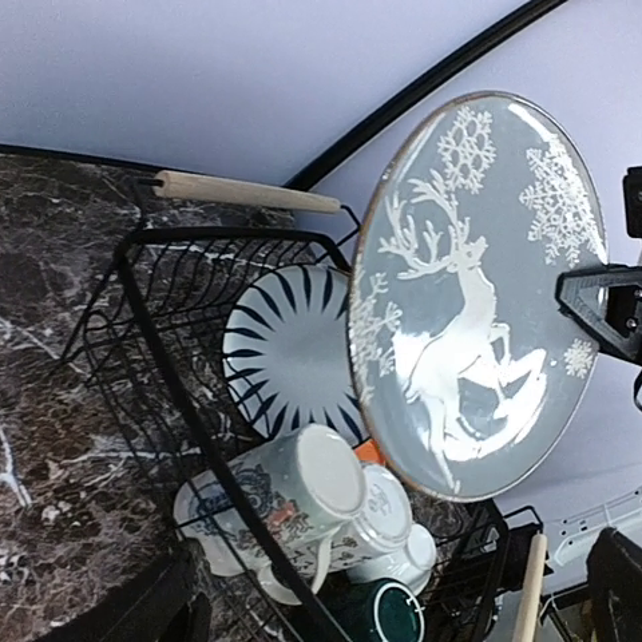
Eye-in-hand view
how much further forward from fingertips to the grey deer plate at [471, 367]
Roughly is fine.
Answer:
14 cm more.
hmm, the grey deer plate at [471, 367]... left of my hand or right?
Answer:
Right for the grey deer plate at [471, 367].
